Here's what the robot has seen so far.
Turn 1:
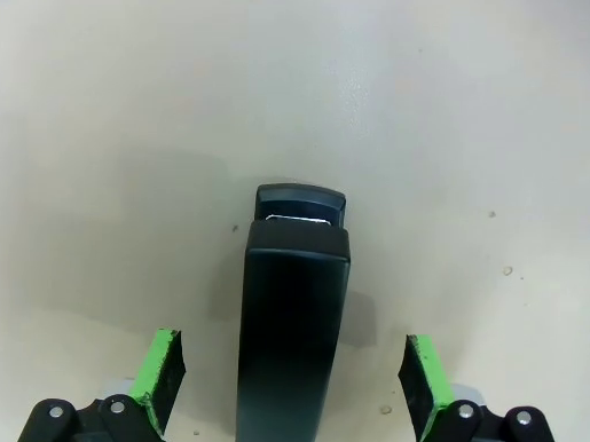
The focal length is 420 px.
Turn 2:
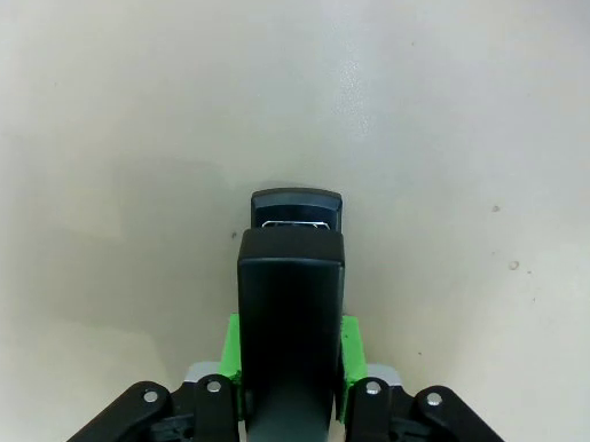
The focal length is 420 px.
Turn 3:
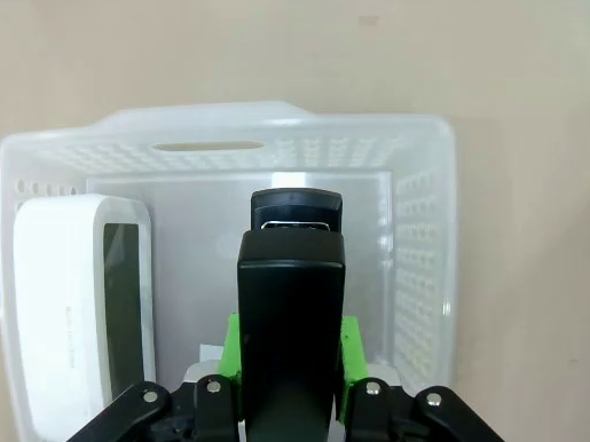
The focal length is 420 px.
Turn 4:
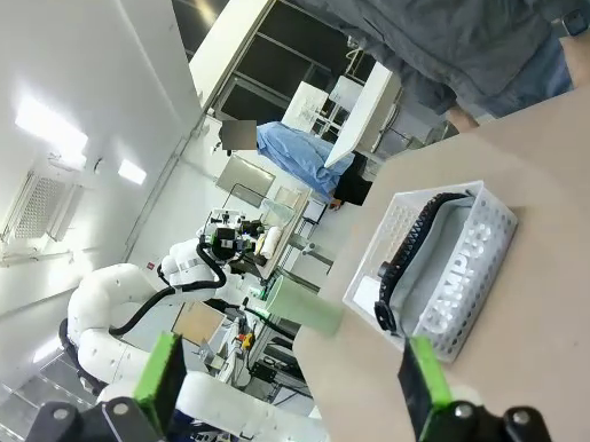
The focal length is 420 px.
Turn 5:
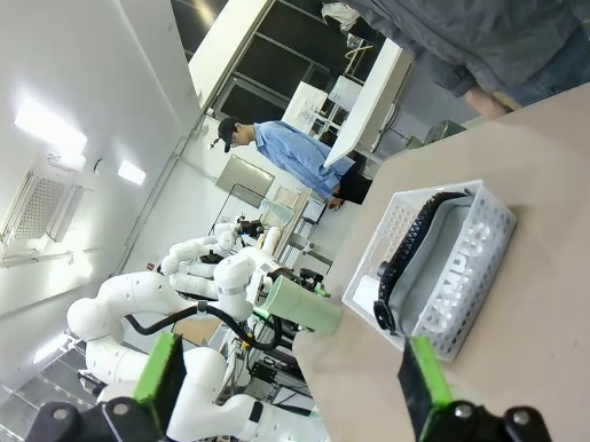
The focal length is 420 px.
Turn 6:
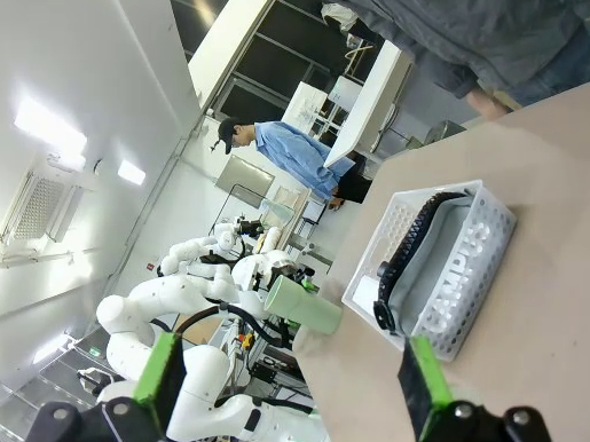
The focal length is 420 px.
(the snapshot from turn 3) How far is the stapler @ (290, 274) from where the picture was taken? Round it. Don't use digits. four inches
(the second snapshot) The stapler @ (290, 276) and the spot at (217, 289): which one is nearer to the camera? the stapler @ (290, 276)
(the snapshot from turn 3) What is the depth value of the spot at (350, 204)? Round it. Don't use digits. nine inches
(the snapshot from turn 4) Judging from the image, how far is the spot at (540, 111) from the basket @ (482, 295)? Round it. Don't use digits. eleven inches
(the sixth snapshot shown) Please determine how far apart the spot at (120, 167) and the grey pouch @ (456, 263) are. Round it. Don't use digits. one hundred fifty-one inches
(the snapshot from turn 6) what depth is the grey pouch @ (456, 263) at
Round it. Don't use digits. eighteen inches
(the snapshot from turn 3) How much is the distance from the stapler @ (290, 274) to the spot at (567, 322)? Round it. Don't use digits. nine inches
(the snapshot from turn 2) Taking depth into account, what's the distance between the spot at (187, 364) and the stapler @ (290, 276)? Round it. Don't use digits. three inches
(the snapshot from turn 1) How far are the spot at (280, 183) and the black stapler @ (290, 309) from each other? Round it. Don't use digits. two inches
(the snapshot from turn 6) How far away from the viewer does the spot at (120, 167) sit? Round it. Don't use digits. one hundred forty-eight inches
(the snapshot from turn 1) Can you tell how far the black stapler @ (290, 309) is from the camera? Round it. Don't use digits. four inches
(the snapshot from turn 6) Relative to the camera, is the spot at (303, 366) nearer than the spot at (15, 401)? yes
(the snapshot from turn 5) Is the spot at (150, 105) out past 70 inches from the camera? yes
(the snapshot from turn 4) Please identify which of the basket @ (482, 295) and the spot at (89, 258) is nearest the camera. the basket @ (482, 295)
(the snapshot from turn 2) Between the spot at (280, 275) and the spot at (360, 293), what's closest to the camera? the spot at (280, 275)
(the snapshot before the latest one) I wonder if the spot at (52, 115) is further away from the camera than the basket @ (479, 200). yes
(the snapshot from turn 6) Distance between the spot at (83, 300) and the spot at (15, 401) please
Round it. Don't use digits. sixty-three inches
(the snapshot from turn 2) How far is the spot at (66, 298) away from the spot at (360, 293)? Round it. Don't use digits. five inches
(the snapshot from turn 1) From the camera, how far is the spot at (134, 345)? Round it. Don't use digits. seven inches
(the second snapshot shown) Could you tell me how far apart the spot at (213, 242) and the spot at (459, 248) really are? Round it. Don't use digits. four inches
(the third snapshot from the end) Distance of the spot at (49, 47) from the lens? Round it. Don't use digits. seventy-four inches
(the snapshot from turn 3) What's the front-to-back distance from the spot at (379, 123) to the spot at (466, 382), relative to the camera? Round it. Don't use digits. three inches
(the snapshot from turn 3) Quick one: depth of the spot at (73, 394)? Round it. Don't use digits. seven inches
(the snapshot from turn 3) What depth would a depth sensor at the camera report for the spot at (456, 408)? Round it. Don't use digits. four inches
